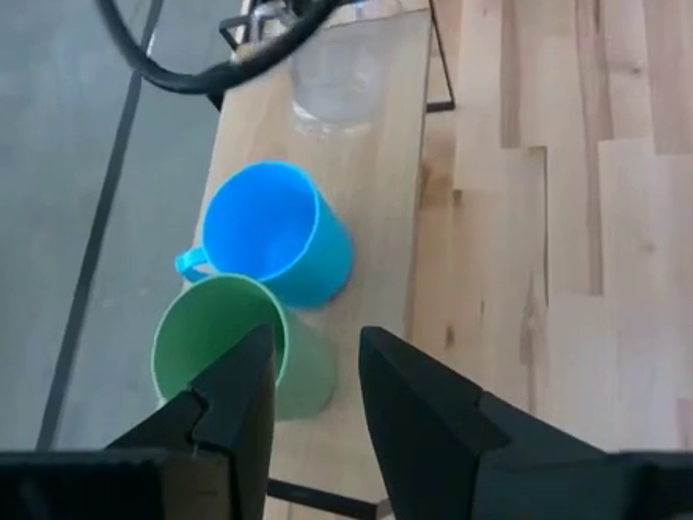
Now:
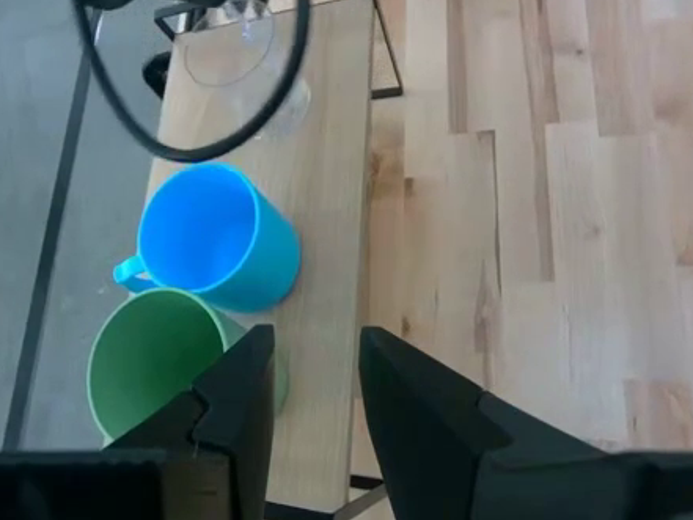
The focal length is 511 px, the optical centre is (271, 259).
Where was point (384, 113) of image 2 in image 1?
[436, 126]
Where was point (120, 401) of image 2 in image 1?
[184, 376]
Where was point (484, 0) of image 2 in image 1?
[540, 19]
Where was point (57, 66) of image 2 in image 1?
[110, 77]
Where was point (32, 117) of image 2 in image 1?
[84, 124]
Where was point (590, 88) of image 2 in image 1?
[647, 107]
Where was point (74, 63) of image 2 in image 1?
[126, 75]
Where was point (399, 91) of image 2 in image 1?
[452, 105]
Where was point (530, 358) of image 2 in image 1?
[576, 372]
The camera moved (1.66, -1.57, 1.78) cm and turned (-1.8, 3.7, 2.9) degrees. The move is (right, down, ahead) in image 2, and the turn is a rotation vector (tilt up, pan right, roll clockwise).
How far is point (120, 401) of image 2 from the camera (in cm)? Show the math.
Same point in image 1: (184, 376)
Lens distortion: small
With the camera's turn undone = (184, 376) rotated by (1.8, -3.7, -2.9) degrees = (156, 366)
Disparity in x = 156 - 120 = 36 px
Pixels from centre = 156 - 271 = -115 px
Depth = (focal length * move right - pixels from centre * move ahead) / disparity = (511 * 1.66 - (-115) * 1.78) / 36 = (848.26 - (-204.7)) / 36 = 1052.96 / 36 = 29.2 cm
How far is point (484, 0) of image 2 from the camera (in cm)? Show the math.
Same point in image 1: (540, 19)
Lens distortion: small
With the camera's turn undone = (540, 19) rotated by (1.8, -3.7, -2.9) degrees = (490, -6)
Disparity in x = 490 - 484 = 6 px, too small to triangulate
Estimated depth ≈ 60.1 cm
